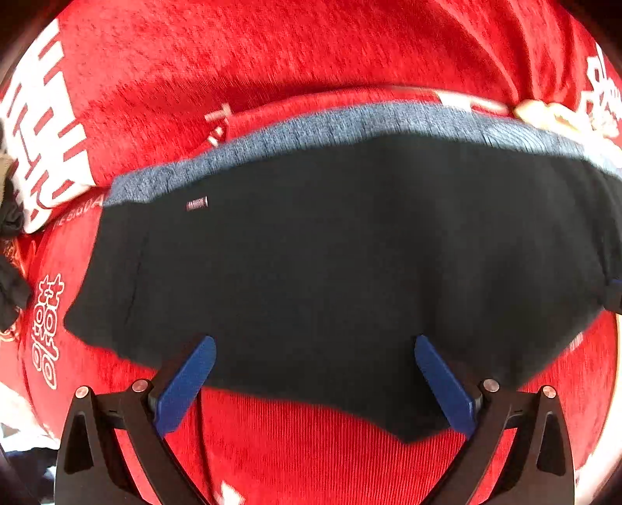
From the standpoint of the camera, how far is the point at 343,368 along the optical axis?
11.1 centimetres

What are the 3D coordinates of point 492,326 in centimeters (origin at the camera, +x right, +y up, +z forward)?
(9.7, -3.3, 9.9)

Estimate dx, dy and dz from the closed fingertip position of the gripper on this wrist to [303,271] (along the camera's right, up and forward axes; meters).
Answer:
(-0.005, 0.030, 0.006)

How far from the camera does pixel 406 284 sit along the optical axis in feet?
0.391

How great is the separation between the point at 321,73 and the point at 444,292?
8.00 inches

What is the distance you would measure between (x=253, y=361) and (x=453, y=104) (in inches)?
11.23

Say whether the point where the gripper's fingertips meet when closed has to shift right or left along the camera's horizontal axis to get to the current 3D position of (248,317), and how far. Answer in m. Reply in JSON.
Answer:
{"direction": "left", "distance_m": 0.037}

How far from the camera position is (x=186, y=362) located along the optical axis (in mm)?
80

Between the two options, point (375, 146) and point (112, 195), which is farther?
point (112, 195)

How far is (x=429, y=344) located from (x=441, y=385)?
0.80 inches

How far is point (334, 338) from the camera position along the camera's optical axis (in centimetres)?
11.7

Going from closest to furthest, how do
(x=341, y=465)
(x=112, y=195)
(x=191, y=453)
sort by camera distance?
1. (x=341, y=465)
2. (x=191, y=453)
3. (x=112, y=195)

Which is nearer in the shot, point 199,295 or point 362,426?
point 362,426

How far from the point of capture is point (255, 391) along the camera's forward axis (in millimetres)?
118

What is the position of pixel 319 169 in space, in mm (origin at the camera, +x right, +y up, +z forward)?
(5, 64, 154)

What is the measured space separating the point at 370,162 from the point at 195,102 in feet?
0.641

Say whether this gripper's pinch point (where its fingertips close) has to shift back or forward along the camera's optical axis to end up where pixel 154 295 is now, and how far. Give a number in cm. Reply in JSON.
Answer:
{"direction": "forward", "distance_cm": 2.6}

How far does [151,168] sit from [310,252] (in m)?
0.196

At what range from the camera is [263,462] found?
0.365 feet

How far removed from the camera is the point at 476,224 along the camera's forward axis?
0.122m

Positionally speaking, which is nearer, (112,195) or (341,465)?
(341,465)

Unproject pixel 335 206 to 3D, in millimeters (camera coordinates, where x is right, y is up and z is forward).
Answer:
(14, 36, 146)

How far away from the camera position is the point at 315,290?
0.130m

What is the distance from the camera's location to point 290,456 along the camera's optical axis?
10.9 cm

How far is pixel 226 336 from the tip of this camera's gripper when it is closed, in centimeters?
5.2

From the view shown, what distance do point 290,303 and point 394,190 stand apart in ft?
0.306

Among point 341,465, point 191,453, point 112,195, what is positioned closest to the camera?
point 341,465
